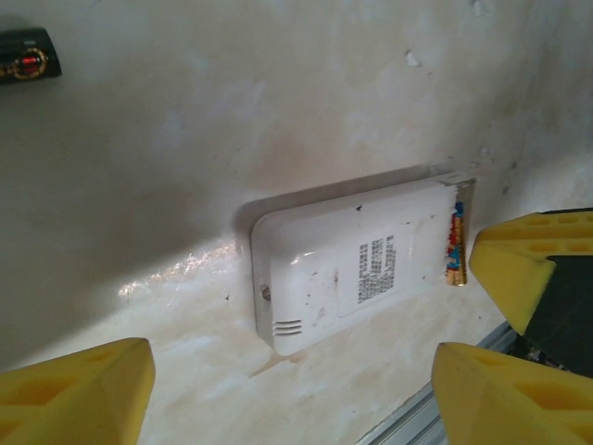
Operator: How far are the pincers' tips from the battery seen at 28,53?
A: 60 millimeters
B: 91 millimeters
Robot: B: 91 millimeters
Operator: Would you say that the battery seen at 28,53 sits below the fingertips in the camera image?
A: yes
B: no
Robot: B: no
